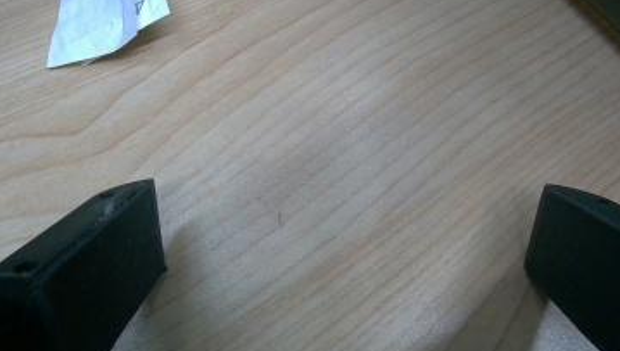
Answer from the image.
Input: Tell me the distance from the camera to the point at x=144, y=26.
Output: around 120 mm
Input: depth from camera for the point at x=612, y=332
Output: around 66 mm
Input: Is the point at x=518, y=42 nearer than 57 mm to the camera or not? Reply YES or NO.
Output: NO
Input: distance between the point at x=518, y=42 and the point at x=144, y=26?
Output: around 125 mm
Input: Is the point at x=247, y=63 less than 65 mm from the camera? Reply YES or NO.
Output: NO
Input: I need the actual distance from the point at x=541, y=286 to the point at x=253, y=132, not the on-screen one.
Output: around 86 mm
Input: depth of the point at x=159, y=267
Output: around 90 mm
